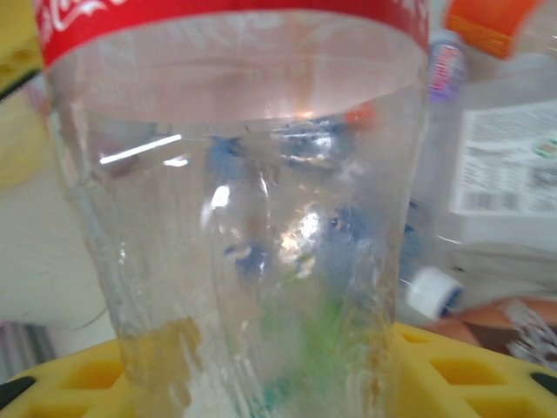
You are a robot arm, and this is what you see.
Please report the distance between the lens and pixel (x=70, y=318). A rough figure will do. 44 centimeters.
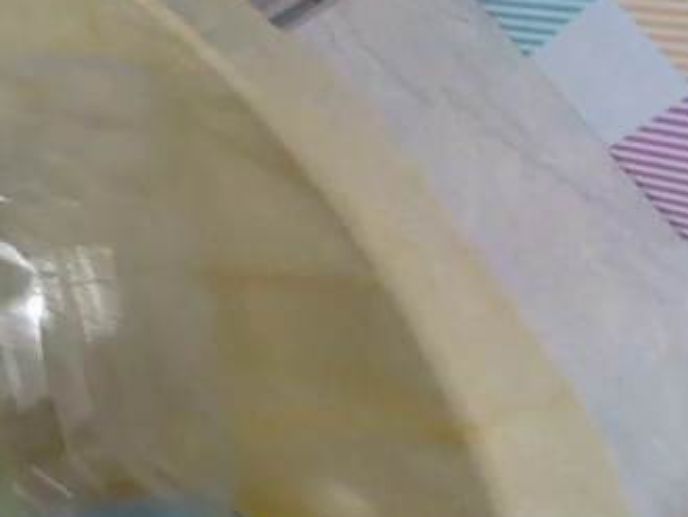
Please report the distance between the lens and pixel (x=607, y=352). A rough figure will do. 55 centimeters.
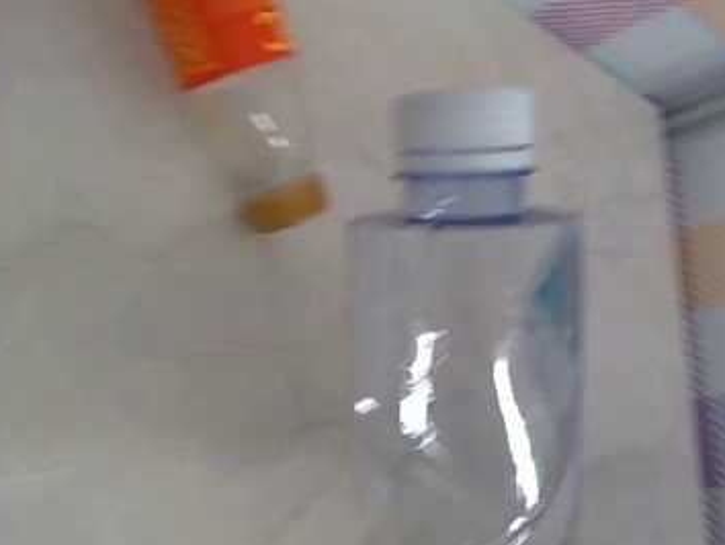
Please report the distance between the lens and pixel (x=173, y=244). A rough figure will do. 37 centimeters.
